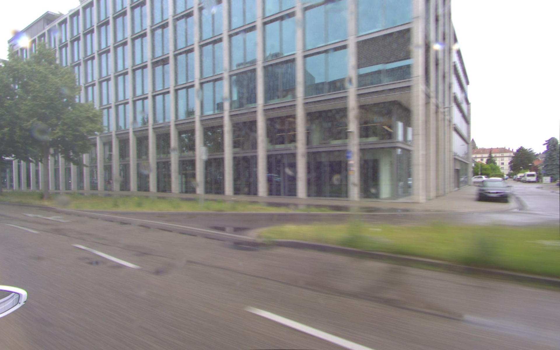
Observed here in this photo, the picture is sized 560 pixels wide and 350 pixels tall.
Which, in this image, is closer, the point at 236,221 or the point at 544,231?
the point at 544,231

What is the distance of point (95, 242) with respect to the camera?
7.16 meters

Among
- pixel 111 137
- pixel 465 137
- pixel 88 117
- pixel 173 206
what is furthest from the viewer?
pixel 465 137

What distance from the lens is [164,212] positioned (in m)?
13.6

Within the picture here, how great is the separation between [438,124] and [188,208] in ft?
68.9

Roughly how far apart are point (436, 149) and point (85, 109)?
1065 inches

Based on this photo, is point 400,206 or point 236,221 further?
point 400,206

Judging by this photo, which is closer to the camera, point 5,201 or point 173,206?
point 173,206

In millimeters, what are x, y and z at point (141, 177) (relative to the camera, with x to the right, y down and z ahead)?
(-18953, -373, 38976)

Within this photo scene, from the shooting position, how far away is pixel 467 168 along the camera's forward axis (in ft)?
164

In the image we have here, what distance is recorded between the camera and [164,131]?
32.6 m

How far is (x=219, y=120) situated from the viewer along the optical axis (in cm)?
2667

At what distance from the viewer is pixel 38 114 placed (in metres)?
18.7

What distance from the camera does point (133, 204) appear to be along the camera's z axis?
1617 cm

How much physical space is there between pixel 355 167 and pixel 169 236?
14537 mm

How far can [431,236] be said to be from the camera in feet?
21.4

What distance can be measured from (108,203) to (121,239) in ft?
37.1

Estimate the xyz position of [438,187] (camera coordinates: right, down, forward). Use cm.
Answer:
(1318, 60, 2389)

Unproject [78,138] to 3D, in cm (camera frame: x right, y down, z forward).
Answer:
(-1466, -295, 2077)

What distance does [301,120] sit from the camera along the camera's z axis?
2192cm

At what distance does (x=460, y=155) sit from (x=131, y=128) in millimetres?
42303

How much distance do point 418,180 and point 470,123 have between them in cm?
4664

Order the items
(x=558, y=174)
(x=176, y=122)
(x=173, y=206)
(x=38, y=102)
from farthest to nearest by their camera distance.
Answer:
(x=558, y=174)
(x=176, y=122)
(x=38, y=102)
(x=173, y=206)
